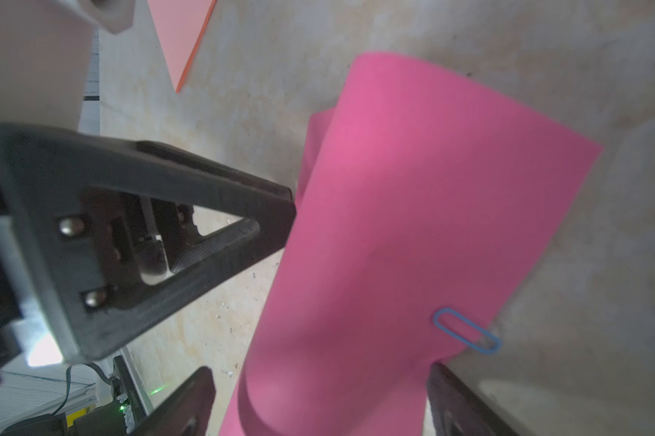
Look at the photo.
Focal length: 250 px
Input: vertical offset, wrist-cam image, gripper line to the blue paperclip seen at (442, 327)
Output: 23 millimeters up
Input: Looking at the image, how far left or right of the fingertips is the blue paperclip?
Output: 40 millimeters right
